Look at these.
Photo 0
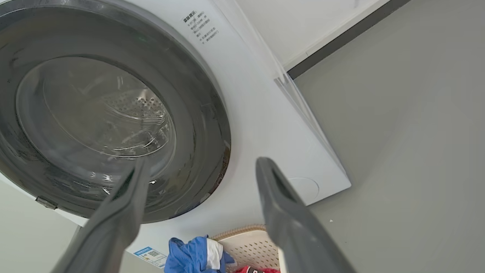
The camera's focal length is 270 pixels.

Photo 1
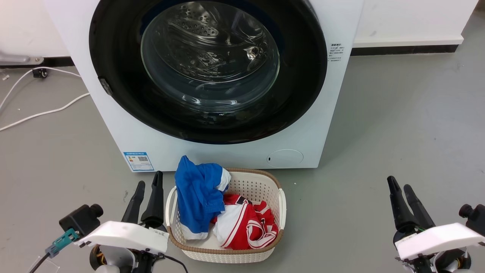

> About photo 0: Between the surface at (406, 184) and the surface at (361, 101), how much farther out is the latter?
23.0 cm, approximately.
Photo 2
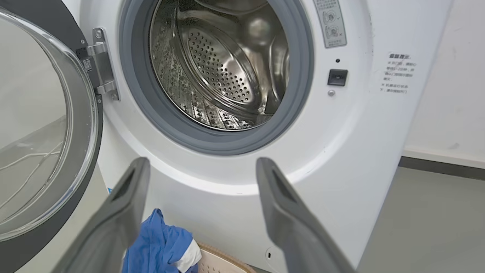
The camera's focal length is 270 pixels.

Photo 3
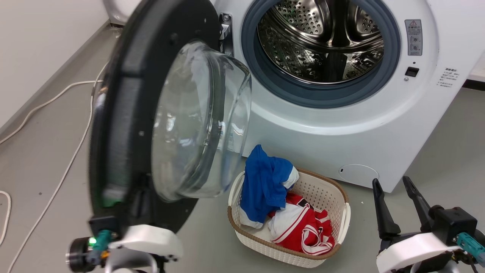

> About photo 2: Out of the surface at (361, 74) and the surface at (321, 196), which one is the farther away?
The surface at (321, 196) lies farther out.
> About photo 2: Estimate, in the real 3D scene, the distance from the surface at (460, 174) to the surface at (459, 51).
It comes to 41.3 cm.
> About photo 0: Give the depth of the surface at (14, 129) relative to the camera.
It's about 45.5 cm away.
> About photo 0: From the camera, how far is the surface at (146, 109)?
About 51.5 cm.
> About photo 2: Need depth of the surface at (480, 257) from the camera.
72.1 cm or so.
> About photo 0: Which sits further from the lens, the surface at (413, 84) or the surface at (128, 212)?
The surface at (413, 84) sits farther back.
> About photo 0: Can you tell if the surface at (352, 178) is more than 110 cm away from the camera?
No.
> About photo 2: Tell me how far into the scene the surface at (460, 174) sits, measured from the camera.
It's about 99.2 cm away.
